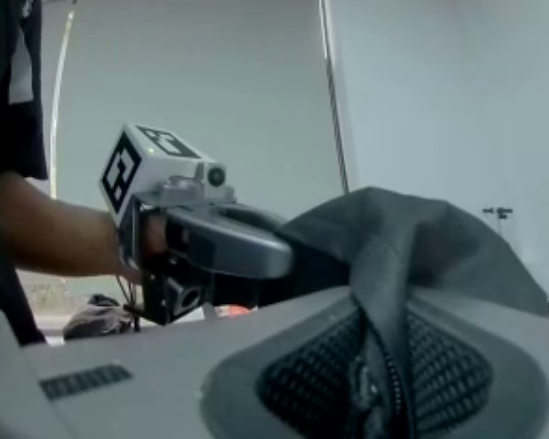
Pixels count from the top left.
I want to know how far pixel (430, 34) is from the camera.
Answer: 1.4 metres
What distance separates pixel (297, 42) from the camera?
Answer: 1.5 metres
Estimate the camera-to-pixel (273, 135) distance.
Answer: 1.6 metres
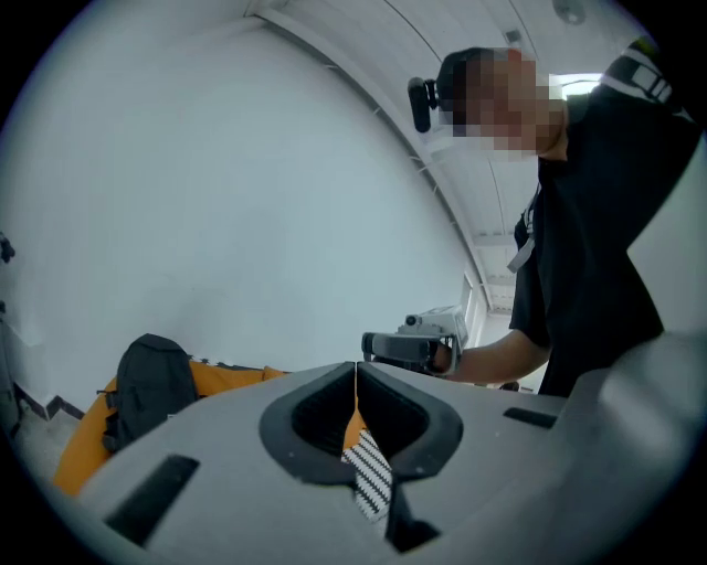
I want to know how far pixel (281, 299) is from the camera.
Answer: 0.7 metres
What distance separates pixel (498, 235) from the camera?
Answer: 2.1 metres
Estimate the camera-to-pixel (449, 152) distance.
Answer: 1.3 metres
